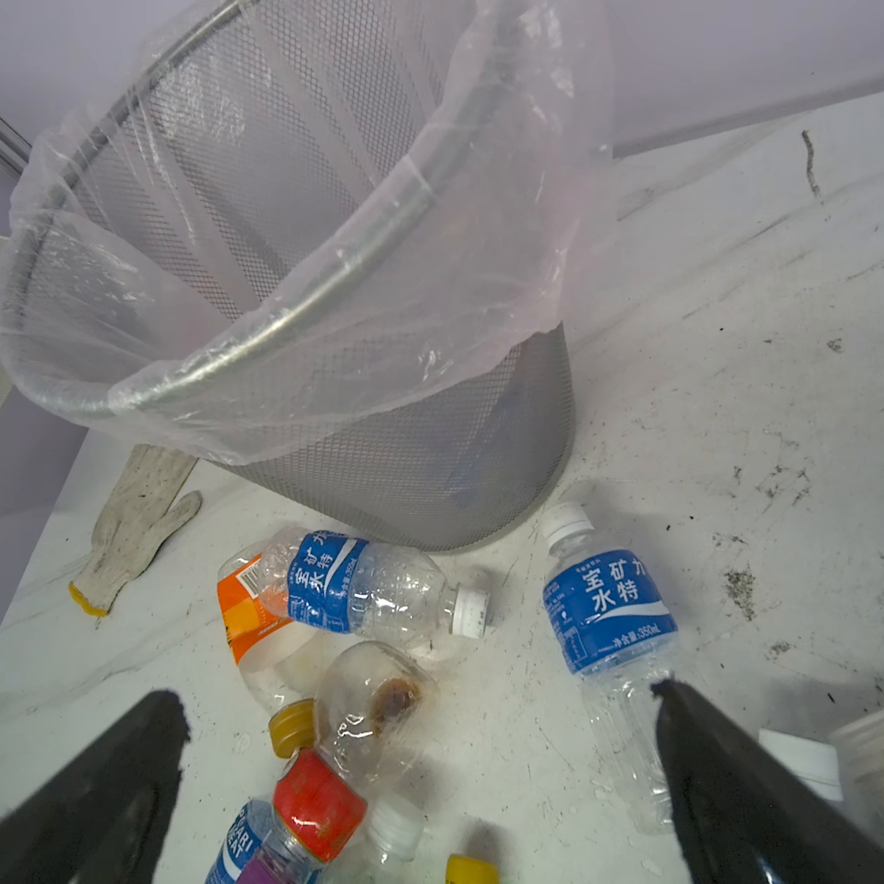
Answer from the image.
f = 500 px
Relative to the blue label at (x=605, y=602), is the crushed blue-labelled bottle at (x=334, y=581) on the left or the right in the image?
=> left
Does a forward translation of 7 cm carry the gripper's fingertips past the point level with the blue label? Yes or no?
=> no
